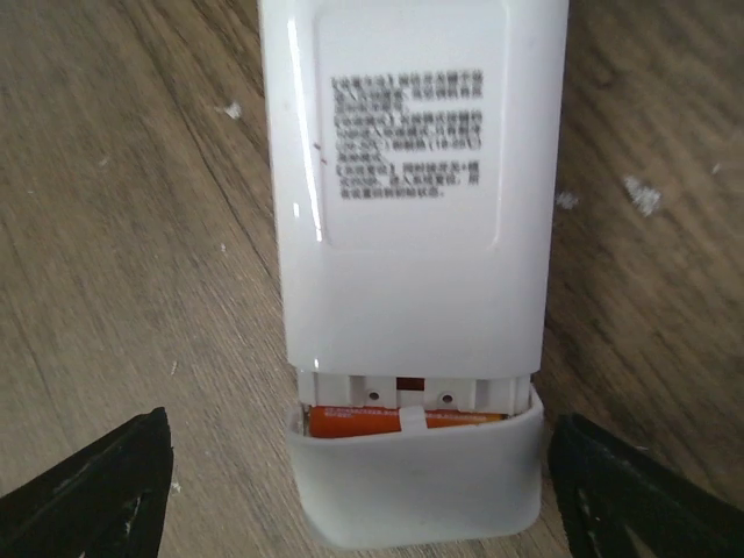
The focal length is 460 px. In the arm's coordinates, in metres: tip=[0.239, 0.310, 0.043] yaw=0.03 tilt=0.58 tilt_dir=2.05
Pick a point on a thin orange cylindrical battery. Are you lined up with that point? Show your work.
Thin orange cylindrical battery: at (327, 421)
Where the gripper would land: (377, 442)
Offset right in the image ≈ -0.010 m
Offset up in the image ≈ 0.004 m
Image right, in the arm's axes = (cos(yaw), sin(yaw)) = (cos(0.03), sin(0.03)) = (1.000, 0.030)
Image up, in the arm's axes = (-sin(yaw), cos(yaw)) = (-0.030, 1.000)
Move = offset right × image right + offset up × image up = -0.010 × (1.000, 0.030) + 0.004 × (-0.030, 1.000) = (-0.010, 0.004) m
New position = tip + move = (0.239, 0.310) + (-0.010, 0.004) = (0.229, 0.314) m
Length of the move = √((-0.010)² + 0.004²) = 0.011 m
Lined up (within 0.02 m)? 0.011 < 0.02, so yes
